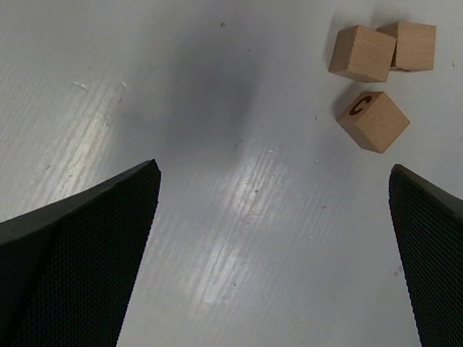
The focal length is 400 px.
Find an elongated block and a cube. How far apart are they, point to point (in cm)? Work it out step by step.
Elongated block: at (362, 56), depth ≈ 25.1 cm
Cube: at (373, 121), depth ≈ 25.6 cm
Gap in the image plane ≈ 4.2 cm
Depth gap = 25.6 - 25.1 = 0.5 cm
Straight-line distance = √(gap in the image plane² + depth gap²) = √(4.2² + 0.5²) = 4.2 cm
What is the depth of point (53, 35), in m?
0.224
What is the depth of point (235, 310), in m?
0.267
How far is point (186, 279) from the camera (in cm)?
25.6
